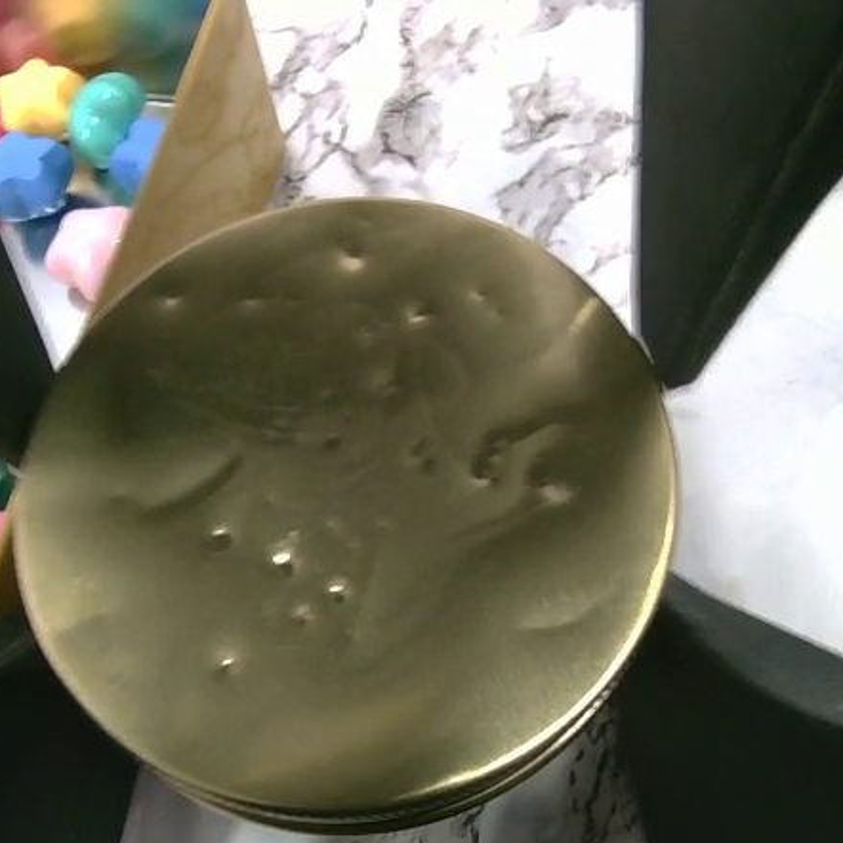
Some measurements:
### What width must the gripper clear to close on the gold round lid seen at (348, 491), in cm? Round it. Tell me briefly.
In reality, the gold round lid seen at (348, 491) is 8 cm wide.

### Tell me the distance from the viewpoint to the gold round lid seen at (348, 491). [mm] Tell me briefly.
Along the camera's viewing axis, the gold round lid seen at (348, 491) is 87 mm out.

